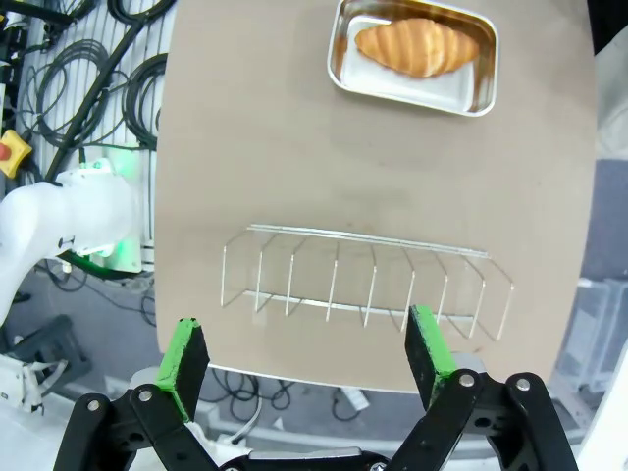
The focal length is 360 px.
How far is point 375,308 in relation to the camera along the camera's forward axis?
0.436 m

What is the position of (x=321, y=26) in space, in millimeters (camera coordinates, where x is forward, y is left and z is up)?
(384, -9, 268)

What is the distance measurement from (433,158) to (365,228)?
0.117m

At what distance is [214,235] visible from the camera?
0.444 m

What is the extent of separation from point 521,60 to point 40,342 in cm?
205.6

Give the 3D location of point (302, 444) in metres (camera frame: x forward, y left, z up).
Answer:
(1.463, 0.052, -0.925)

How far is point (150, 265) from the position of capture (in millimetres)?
607

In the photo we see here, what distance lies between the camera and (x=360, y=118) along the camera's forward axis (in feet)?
1.314

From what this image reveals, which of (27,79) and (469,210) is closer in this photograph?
(469,210)

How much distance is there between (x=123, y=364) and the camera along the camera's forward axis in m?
1.528

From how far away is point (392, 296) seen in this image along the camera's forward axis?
1.418ft

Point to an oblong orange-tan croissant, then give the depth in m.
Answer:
(416, 47), 0.338 m

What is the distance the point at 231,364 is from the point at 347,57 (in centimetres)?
43.2

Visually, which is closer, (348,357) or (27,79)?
(348,357)

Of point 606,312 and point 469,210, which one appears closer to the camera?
point 469,210

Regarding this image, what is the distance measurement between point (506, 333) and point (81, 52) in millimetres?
907

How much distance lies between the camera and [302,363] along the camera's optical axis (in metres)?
0.462

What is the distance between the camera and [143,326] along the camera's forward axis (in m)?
1.478
